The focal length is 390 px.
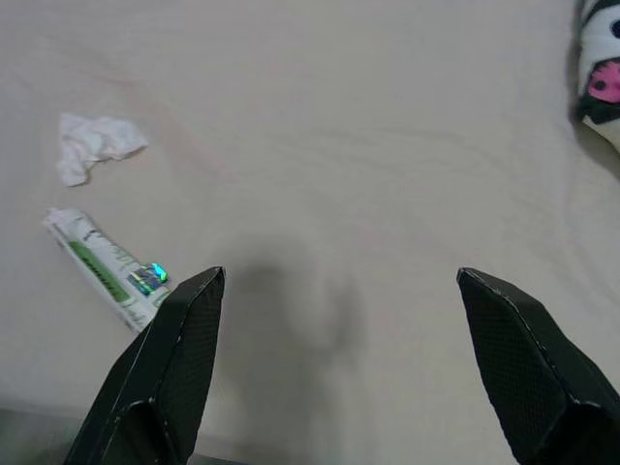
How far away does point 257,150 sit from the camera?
333 mm

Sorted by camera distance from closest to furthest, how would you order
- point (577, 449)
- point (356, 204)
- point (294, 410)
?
point (577, 449) → point (294, 410) → point (356, 204)

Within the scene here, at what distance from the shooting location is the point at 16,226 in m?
0.299

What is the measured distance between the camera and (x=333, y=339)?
0.274m

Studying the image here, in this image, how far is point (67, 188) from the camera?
1.023 ft

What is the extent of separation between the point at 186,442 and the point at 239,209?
243 millimetres

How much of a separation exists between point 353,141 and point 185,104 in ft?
0.502

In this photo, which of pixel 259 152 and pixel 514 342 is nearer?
pixel 514 342

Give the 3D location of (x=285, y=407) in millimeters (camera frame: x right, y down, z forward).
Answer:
(-16, 119, 258)

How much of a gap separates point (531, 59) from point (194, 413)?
17.28 inches

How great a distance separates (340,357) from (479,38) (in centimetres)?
34.4

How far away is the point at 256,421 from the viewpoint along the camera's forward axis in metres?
0.255

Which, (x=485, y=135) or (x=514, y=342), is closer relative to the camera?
(x=514, y=342)

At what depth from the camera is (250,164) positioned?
32.7 centimetres

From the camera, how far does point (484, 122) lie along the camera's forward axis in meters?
0.354

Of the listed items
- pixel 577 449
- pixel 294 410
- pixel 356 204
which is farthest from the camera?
pixel 356 204

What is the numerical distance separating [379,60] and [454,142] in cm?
11.2

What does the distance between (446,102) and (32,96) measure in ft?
1.224

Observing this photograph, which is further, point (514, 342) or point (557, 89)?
point (557, 89)

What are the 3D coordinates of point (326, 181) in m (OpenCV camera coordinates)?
(0.015, -0.037, 0.323)

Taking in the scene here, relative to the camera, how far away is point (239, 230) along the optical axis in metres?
0.303

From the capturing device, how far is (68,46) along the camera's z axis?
14.69 inches

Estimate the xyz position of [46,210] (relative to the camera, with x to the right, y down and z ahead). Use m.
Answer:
(-0.204, -0.012, 0.303)
